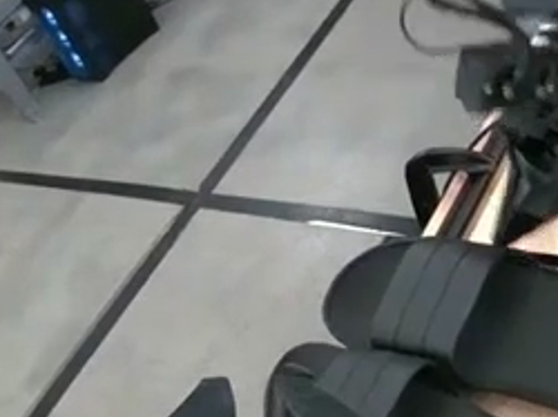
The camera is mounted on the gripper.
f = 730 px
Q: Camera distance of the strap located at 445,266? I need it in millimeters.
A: 504 mm.
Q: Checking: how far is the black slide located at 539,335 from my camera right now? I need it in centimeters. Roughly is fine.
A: 48 cm.
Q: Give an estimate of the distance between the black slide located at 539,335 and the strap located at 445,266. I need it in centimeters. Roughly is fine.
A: 8 cm.
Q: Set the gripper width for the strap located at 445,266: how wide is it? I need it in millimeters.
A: 57 mm.
